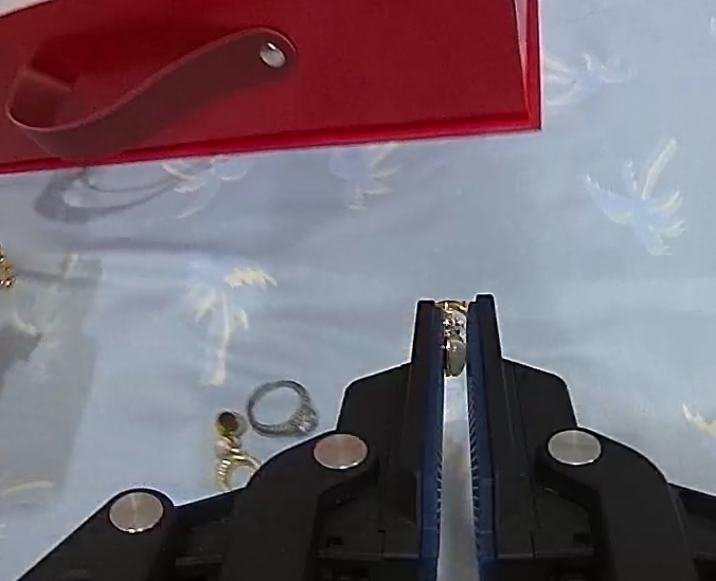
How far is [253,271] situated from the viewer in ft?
0.800

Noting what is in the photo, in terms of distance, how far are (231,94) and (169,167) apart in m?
0.055

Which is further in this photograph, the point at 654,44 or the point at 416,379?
the point at 654,44

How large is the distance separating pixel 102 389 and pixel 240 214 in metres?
0.091

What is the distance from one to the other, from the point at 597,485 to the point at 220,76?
0.224m

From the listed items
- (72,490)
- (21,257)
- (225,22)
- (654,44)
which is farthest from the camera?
(21,257)

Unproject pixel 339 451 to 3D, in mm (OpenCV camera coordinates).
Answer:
(-3, 21, 83)

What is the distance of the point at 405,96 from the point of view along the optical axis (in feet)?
0.822

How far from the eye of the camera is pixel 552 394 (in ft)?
0.302

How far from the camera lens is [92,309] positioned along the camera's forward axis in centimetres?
25.7

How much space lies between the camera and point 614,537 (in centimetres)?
6.4

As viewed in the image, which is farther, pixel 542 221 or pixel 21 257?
pixel 21 257

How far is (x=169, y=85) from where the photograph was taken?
24.3 cm

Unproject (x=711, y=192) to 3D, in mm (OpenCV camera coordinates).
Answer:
(123, -31, 203)

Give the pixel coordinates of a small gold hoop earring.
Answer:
[452, 328]

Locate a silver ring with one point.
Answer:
[282, 407]

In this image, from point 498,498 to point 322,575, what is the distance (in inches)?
0.89

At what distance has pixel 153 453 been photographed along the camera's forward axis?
0.210 metres

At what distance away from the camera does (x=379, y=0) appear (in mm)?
214
